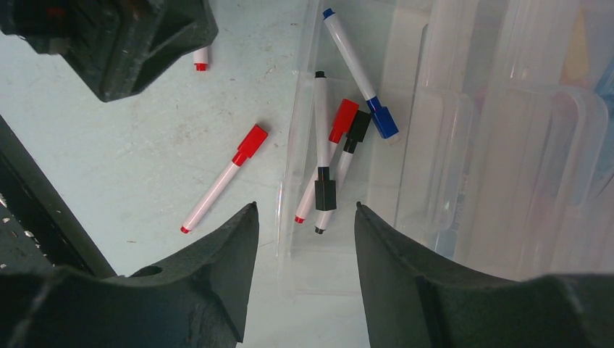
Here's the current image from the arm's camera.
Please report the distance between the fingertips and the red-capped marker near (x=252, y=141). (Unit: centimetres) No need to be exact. 11
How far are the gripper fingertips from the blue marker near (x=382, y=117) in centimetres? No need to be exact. 12
